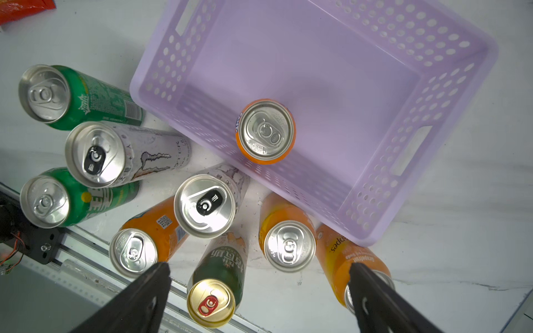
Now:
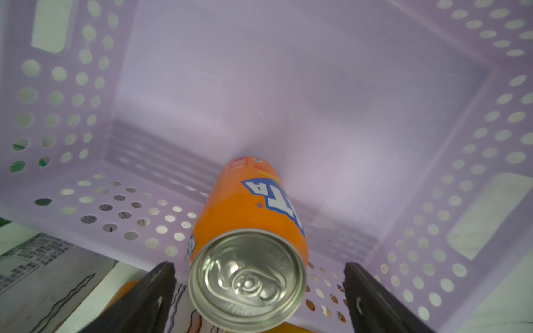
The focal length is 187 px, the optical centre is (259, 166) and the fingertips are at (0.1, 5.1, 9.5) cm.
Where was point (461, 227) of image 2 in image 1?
[397, 162]
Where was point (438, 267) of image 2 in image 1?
[383, 187]
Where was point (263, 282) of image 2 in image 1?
[273, 131]
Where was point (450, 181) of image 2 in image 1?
[395, 140]
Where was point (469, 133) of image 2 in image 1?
[407, 112]
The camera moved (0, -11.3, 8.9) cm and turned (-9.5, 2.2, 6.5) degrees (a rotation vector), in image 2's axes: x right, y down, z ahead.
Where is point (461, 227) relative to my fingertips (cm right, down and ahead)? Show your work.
Same point in image 1: (397, 162)
Lens distortion: small
Without the rotation = (397, 162) rotated by (9.5, -2.2, -6.5) degrees = (386, 116)
Disparity in y = 116 - 227 = -111 px
Pixels from centre = 116 - 166 = -50 px
Depth = (focal length * move down - pixels from centre * move ahead) / disparity = (187 * (-11.3) - (-50) * 8.9) / (-111) = (-2113.1 - (-445)) / (-111) = -1668.1 / (-111) = 15.0 cm
Right of the camera: about 16.3 cm
Down from the camera: about 4.6 cm
Offset = (right, down, depth) - fingertips = (16.3, 4.6, 15.0) - (0.1, 5.1, 9.5) = (16.2, -0.5, 5.5) cm
Between the fingers? no
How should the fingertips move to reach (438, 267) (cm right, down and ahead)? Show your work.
Same point in image 1: (383, 187)
Lens distortion: small
Without the rotation = (383, 187) rotated by (9.5, -2.2, -6.5) degrees = (373, 142)
Disparity in y = 142 - 267 = -125 px
Pixels from centre = 142 - 166 = -24 px
Depth = (focal length * move down - pixels from centre * move ahead) / disparity = (187 * (-11.3) - (-24) * 8.9) / (-125) = (-2113.1 - (-213.6)) / (-125) = -1899.5 / (-125) = 15.2 cm
Right of the camera: about 14.7 cm
Down from the camera: about 7.7 cm
Offset = (right, down, depth) - fingertips = (14.7, 7.7, 15.2) - (0.1, 5.1, 9.5) = (14.6, 2.6, 5.7) cm
Between the fingers? no
